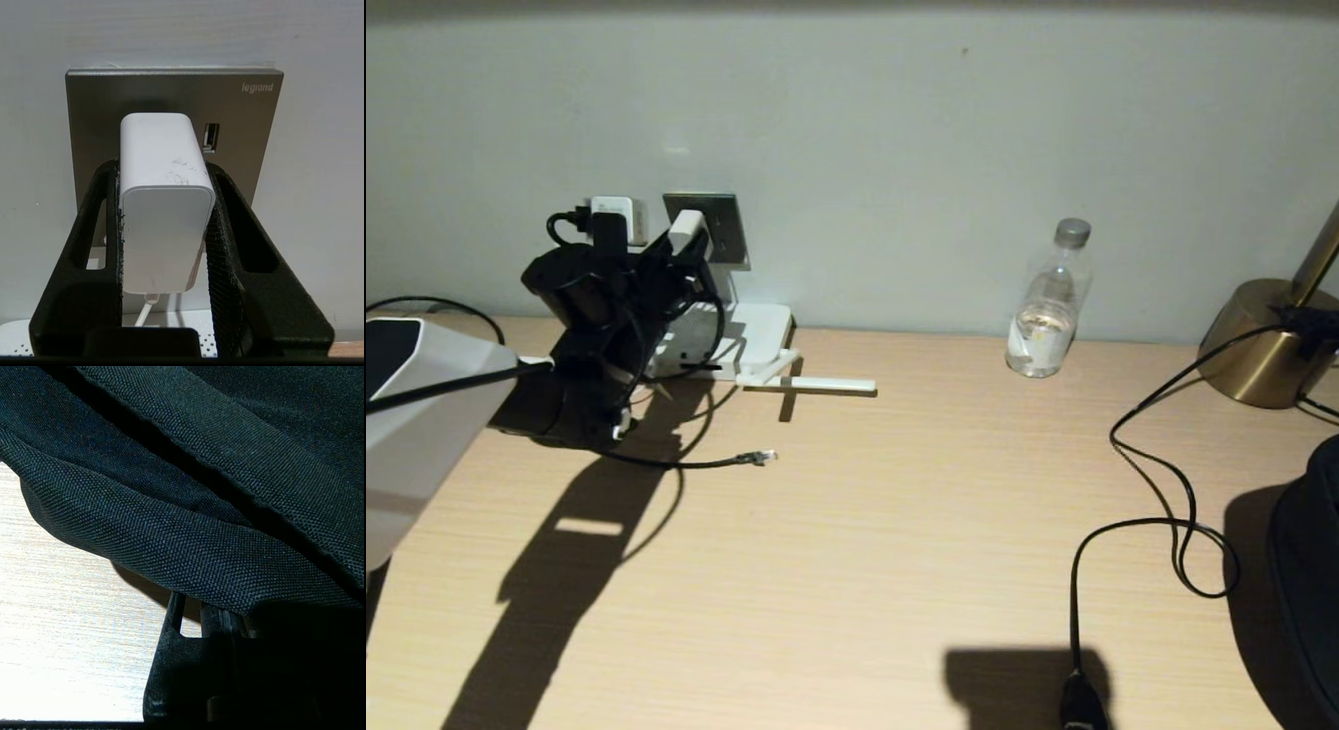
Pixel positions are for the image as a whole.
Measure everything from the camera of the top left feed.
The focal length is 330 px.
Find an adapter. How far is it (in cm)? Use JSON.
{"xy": [164, 201], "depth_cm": 11.1}
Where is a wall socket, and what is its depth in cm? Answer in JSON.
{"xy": [90, 99], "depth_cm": 13.6}
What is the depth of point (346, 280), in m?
0.214
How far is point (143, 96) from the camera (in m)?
0.136
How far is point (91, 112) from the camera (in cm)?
13.9
